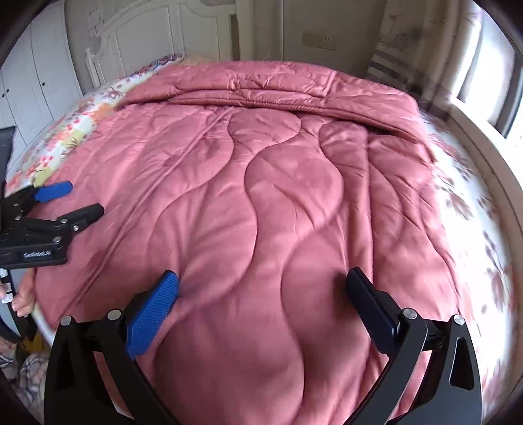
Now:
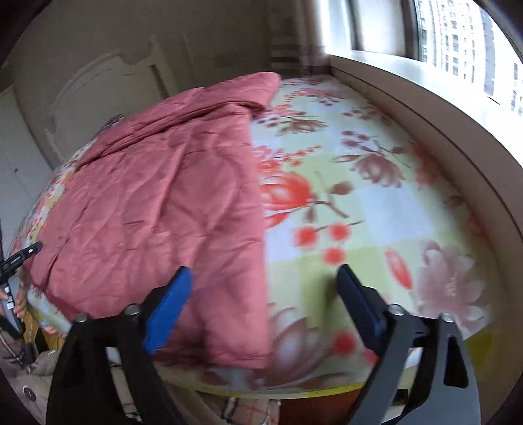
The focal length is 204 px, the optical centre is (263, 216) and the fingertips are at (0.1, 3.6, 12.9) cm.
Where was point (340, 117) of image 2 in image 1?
[477, 205]
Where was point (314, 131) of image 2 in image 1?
[467, 219]
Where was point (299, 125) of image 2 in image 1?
[455, 201]
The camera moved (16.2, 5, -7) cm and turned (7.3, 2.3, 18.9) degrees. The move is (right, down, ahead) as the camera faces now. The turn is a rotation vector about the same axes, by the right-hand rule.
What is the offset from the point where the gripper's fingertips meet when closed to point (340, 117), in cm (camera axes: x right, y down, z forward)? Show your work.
In image 1: (477, 205)
Lens distortion: too large to triangulate
Depth ≈ 23.8 cm
Right of the camera ≈ 10.4 cm
Down from the camera ≈ -13.4 cm
Offset = (right, down, depth) - fingertips = (10.4, -13.4, 23.8) - (0.1, 3.6, 12.9) = (10.3, -17.0, 10.9) cm
Between the fingers? no
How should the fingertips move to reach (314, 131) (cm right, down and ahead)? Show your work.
In image 1: (467, 219)
Lens distortion: too large to triangulate
Depth ≈ 22.4 cm
Right of the camera ≈ 6.2 cm
Down from the camera ≈ -10.2 cm
Offset = (right, down, depth) - fingertips = (6.2, -10.2, 22.4) - (0.1, 3.6, 12.9) = (6.1, -13.8, 9.5) cm
Between the fingers? no
